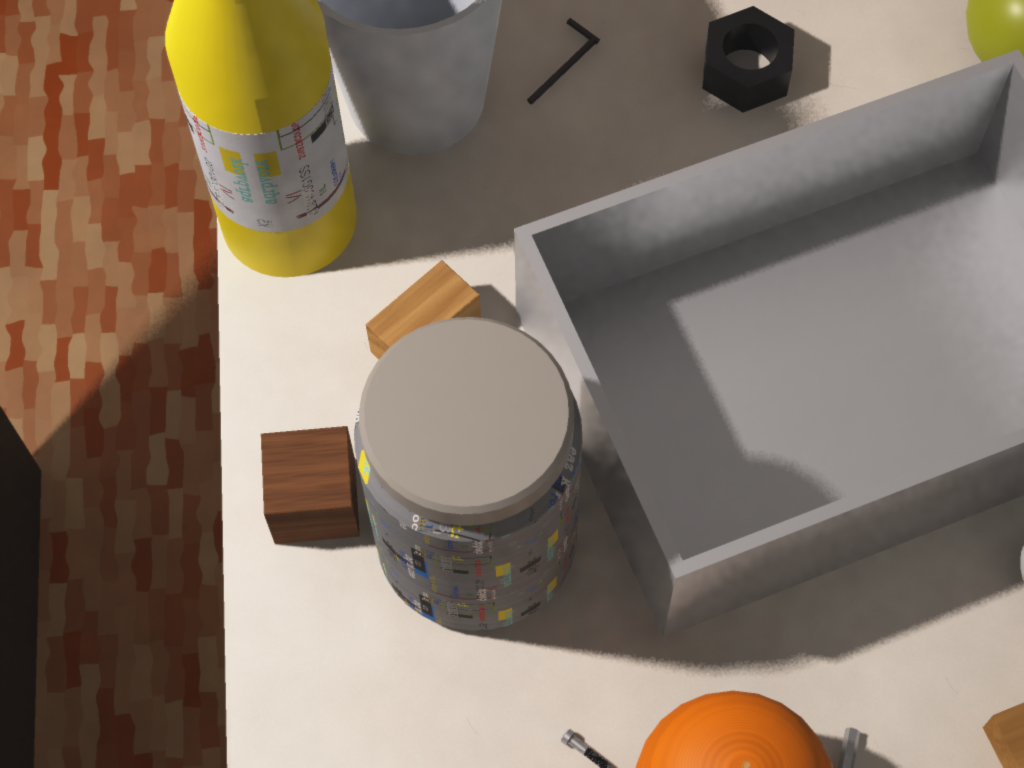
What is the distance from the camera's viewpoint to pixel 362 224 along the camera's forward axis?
827 millimetres

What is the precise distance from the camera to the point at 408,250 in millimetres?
821

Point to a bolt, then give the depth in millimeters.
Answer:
(583,749), 723 millimeters

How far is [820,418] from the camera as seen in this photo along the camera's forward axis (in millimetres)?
782

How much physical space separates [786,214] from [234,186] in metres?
0.239

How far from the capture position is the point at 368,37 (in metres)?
0.741

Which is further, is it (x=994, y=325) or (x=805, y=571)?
(x=994, y=325)

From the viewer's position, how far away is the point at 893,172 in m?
0.819

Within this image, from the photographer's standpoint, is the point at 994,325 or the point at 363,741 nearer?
the point at 363,741

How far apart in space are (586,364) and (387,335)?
0.099m

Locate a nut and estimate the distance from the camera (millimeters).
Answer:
(755, 38), 854 millimeters

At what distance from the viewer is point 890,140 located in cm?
79.1

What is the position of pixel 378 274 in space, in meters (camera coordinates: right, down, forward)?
(-0.058, -0.048, 0.816)

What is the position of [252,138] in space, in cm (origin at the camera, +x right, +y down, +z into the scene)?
(-9.9, -9.3, 71.4)

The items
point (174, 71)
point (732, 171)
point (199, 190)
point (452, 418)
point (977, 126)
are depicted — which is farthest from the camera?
point (199, 190)

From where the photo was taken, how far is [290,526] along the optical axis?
74.8cm

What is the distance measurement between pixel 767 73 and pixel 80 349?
81.5cm

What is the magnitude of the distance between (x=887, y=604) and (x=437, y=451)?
0.217m

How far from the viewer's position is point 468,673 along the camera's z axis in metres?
0.741
